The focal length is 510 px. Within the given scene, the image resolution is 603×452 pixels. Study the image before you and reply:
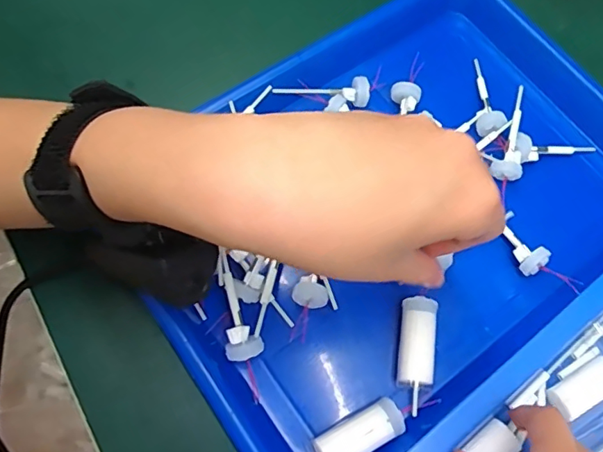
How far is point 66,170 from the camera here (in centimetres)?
21.1

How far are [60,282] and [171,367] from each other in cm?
8.7

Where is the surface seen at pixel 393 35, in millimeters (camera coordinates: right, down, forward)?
(70, -145, 380)

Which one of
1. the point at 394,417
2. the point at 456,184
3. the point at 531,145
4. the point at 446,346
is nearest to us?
the point at 456,184

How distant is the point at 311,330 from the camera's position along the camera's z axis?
304mm

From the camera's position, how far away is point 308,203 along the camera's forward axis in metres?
0.167

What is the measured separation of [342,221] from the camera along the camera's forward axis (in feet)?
0.568

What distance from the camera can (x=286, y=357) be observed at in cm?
30.1

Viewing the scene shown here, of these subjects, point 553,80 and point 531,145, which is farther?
point 553,80

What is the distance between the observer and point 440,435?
26.1 centimetres

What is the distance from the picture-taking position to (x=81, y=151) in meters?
0.209

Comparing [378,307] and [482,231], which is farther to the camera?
[378,307]

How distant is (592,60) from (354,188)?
1.140 feet

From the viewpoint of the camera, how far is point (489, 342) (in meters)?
0.307

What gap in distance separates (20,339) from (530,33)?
86.1 centimetres

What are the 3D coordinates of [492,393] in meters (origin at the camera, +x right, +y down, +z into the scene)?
(0.103, 0.090, 0.268)

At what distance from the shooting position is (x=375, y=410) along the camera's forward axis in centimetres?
27.5

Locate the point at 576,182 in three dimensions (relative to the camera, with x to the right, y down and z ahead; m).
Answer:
(0.197, -0.031, 0.350)

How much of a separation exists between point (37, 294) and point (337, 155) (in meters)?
0.238

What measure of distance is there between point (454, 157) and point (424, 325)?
13.4cm

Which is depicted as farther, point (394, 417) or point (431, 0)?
point (431, 0)

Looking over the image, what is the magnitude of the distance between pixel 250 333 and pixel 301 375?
0.040 meters

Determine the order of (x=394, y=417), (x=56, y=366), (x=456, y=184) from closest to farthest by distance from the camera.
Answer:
(x=456, y=184)
(x=394, y=417)
(x=56, y=366)
